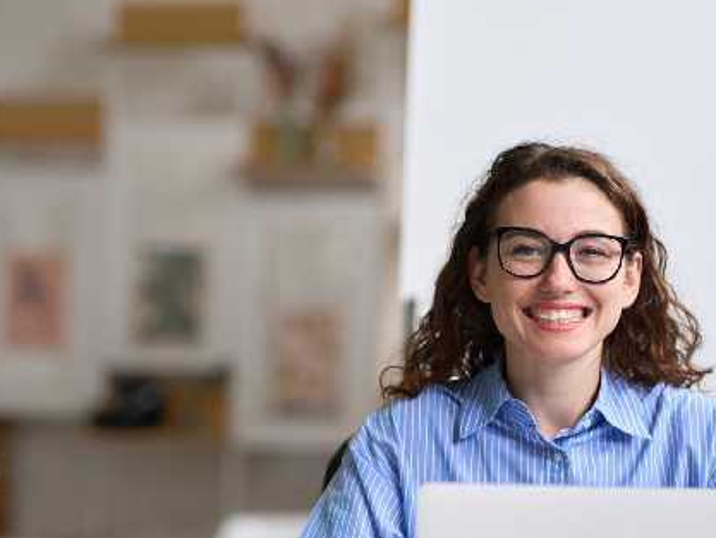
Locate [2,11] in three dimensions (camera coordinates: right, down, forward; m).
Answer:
(-1.65, -1.20, 7.72)

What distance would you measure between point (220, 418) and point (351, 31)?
184 centimetres

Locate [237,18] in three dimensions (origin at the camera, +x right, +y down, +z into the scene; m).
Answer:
(-0.52, -1.09, 7.14)

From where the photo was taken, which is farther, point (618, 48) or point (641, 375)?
point (618, 48)

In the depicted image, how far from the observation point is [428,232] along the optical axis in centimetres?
295

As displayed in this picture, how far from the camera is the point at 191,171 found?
23.9 feet

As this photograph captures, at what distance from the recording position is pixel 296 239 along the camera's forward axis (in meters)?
7.09

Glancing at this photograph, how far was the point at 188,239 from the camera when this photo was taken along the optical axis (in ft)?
24.0

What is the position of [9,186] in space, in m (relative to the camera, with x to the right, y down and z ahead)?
(-1.55, -0.37, 7.35)

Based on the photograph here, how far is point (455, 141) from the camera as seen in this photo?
2960 millimetres

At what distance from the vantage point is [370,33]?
7414 mm

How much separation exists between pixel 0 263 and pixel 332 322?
1522 mm

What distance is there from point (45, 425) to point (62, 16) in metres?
1.90

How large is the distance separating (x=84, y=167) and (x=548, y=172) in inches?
219

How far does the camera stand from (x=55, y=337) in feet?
24.0

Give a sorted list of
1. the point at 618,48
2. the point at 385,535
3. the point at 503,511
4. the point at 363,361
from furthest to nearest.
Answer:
the point at 363,361
the point at 618,48
the point at 385,535
the point at 503,511

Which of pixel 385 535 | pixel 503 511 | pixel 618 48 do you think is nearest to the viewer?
pixel 503 511

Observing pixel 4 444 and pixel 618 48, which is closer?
pixel 618 48

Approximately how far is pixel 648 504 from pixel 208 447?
6356 mm

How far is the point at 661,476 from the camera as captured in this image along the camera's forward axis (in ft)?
6.49

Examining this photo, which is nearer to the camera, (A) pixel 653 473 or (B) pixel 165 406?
(A) pixel 653 473

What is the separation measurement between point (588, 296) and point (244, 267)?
5.35m

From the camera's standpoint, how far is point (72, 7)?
7665mm
